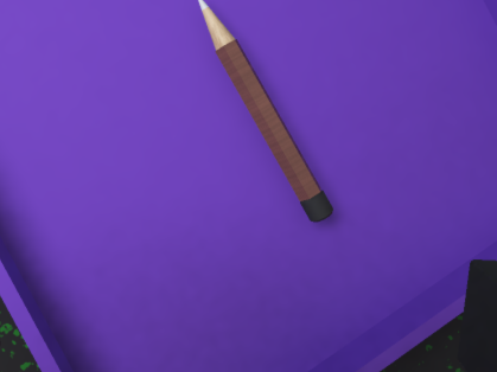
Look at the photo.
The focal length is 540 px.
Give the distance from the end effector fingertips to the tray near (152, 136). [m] Roughly 0.098 m.
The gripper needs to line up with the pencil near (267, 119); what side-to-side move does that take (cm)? 2.0 cm right.
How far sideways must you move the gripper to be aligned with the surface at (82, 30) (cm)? 5.2 cm left.
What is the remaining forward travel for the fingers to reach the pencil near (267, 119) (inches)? Roughly 3.7 in.
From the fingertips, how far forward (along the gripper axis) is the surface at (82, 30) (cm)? Roughly 9.9 cm.
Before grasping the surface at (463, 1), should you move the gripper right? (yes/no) Yes.
